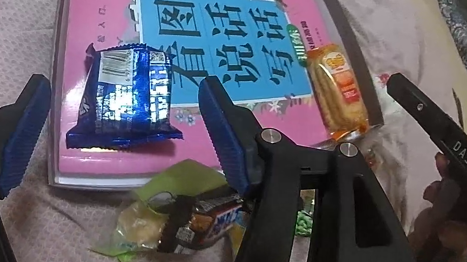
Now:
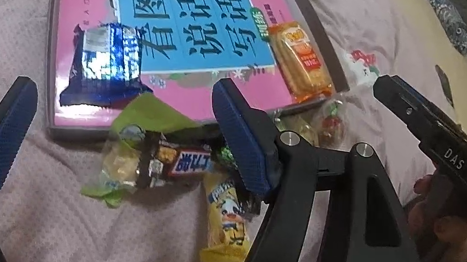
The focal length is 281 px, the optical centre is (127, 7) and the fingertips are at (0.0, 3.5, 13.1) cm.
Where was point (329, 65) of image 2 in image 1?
[365, 96]
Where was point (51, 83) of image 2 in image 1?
[56, 116]
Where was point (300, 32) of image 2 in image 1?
[340, 58]
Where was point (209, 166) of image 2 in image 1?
[239, 218]
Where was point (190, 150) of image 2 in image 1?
[224, 209]
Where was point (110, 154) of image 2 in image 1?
[127, 211]
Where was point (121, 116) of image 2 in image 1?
[150, 182]
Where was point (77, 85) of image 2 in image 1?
[89, 125]
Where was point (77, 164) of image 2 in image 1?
[86, 222]
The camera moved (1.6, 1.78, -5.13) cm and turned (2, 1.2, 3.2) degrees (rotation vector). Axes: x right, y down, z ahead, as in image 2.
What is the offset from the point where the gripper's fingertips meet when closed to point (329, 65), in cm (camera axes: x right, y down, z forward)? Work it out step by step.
Match in image 1: (365, 96)
Lens distortion: too large to triangulate
Depth ~ 25.7 cm
Right of the camera ~ 23.2 cm
Down from the camera ~ 6.7 cm
Offset = (right, down, depth) - fingertips = (23.2, 6.7, 25.7) - (0.0, 3.5, 13.1) = (23.2, 3.2, 12.6) cm
Between the fingers? no
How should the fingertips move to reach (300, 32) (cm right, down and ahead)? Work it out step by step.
Match in image 1: (340, 58)
Lens distortion: too large to triangulate
Depth ~ 27.0 cm
Right of the camera ~ 19.3 cm
Down from the camera ~ 2.8 cm
Offset = (right, down, depth) - fingertips = (19.3, 2.8, 27.0) - (0.0, 3.5, 13.1) = (19.3, -0.7, 13.9) cm
Between the fingers? no
